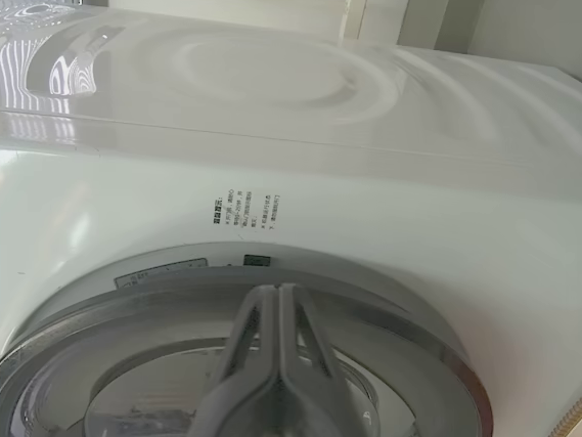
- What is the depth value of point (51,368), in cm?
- 41.1 centimetres
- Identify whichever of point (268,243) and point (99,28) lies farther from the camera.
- point (99,28)
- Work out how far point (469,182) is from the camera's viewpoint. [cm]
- 38.5 centimetres
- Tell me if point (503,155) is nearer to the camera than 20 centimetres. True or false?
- false
